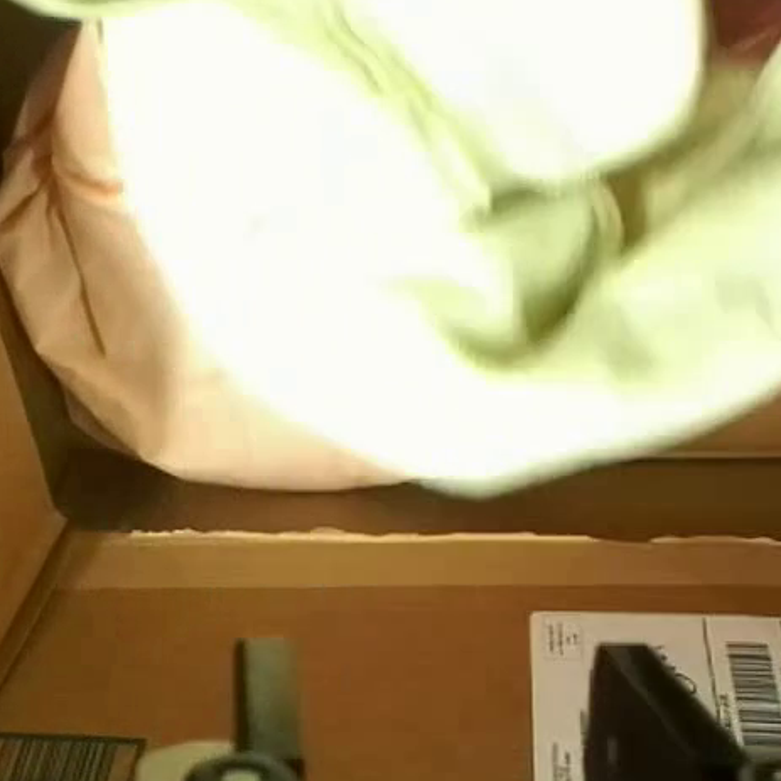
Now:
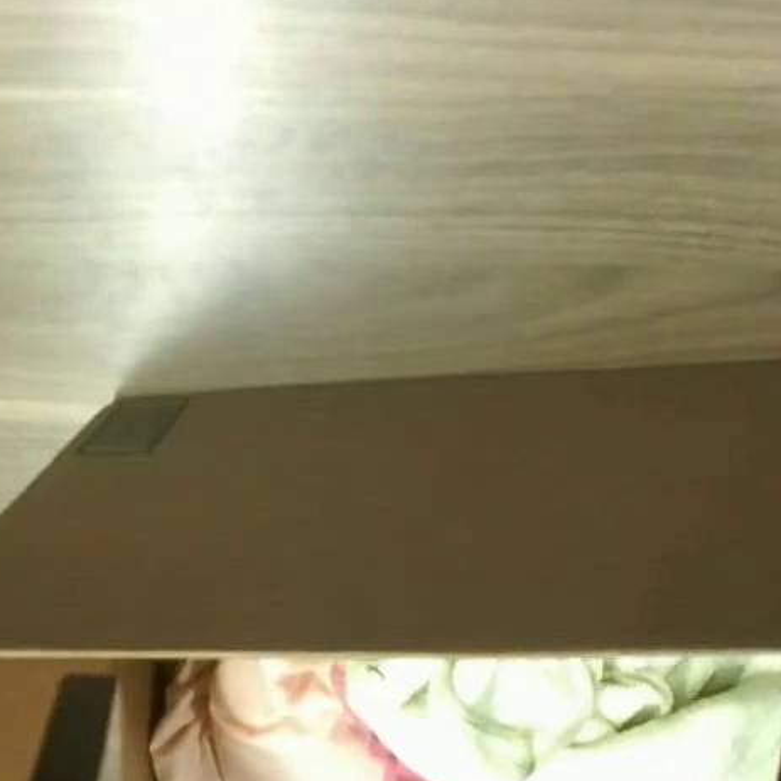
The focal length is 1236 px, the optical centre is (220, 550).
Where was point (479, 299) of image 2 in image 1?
out of view
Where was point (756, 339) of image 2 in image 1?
out of view
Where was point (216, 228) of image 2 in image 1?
out of view
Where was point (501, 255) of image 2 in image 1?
out of view
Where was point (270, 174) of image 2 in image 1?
out of view
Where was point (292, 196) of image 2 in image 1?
out of view
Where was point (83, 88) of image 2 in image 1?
out of view
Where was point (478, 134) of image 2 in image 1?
out of view
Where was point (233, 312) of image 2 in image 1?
out of view
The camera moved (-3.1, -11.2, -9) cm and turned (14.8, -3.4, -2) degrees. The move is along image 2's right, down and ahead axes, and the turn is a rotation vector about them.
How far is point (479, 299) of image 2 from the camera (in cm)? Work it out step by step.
Same point in image 1: out of view, so can't triangulate
Estimated depth ≈ 59.5 cm
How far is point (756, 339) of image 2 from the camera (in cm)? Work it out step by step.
Same point in image 1: out of view, so can't triangulate
Estimated depth ≈ 57.5 cm
